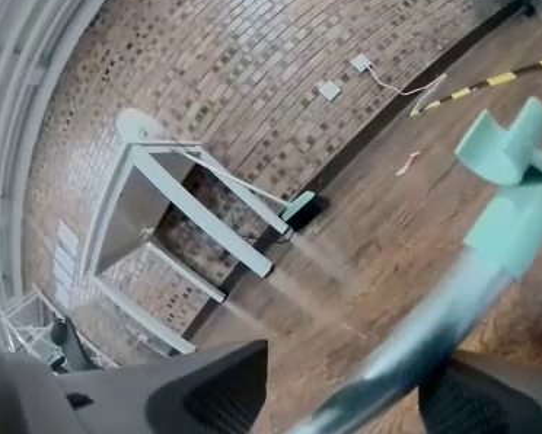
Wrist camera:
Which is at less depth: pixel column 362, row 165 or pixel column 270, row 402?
pixel column 270, row 402
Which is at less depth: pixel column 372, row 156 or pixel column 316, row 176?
pixel column 372, row 156
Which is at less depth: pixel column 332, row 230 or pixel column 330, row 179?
pixel column 332, row 230
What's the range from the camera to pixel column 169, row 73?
129.6cm
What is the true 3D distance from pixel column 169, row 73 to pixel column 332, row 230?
144.6cm
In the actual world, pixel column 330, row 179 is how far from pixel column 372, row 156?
44.7cm
